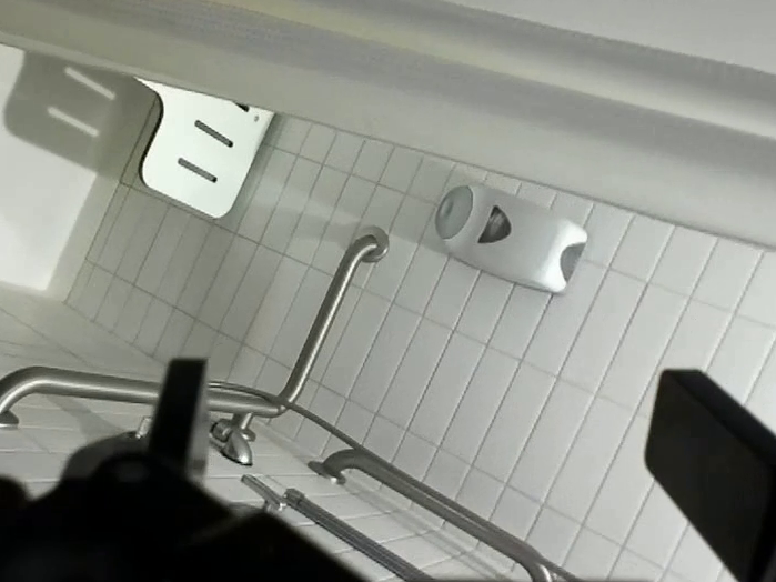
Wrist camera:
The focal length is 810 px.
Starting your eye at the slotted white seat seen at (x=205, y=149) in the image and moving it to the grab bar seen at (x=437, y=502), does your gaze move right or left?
right
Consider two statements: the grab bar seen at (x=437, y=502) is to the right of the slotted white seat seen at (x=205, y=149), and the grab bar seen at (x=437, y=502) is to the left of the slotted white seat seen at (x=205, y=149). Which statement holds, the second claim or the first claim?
the first claim
